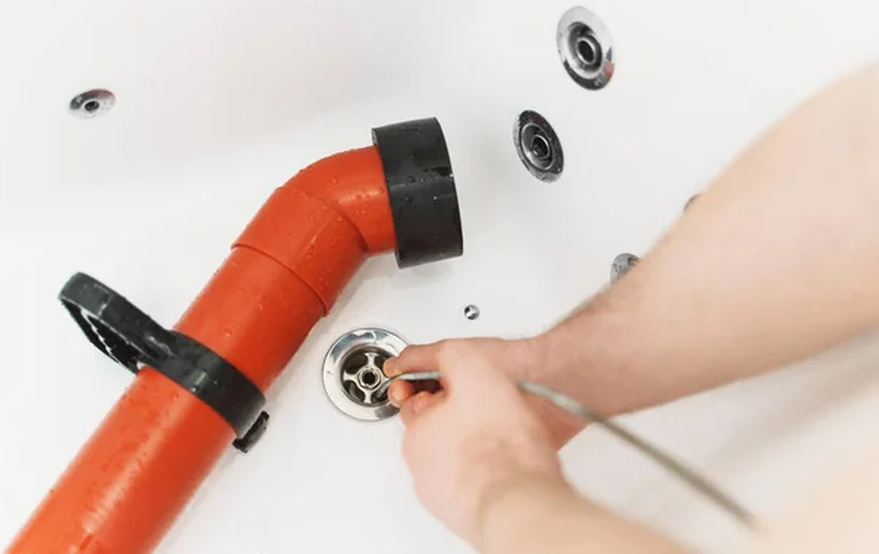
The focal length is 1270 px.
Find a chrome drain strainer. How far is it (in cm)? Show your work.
Pixel: (361, 372)
Edges: (355, 416), (366, 329)
Apparent span = sqrt((366 - 355)^2 + (416 - 329)^2) = 88 px
True span: about 6.8 cm
Distance from the camera = focal length * true span / apparent span = 1270 * 6.8 / 88 = 98.1 cm
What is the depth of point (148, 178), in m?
0.977
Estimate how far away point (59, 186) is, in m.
0.946
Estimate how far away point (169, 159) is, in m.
0.973
